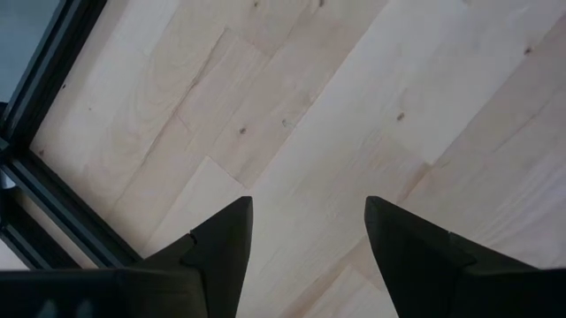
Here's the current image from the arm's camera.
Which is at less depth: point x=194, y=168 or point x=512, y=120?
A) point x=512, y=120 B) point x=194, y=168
A) point x=512, y=120

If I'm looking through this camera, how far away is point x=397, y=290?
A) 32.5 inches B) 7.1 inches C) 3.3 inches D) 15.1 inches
C) 3.3 inches

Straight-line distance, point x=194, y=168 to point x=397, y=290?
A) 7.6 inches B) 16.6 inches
A) 7.6 inches

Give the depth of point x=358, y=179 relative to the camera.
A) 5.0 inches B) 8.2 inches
B) 8.2 inches

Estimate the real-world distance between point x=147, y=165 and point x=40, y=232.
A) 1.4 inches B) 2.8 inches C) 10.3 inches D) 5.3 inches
D) 5.3 inches

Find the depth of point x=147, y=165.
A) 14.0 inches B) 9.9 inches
B) 9.9 inches

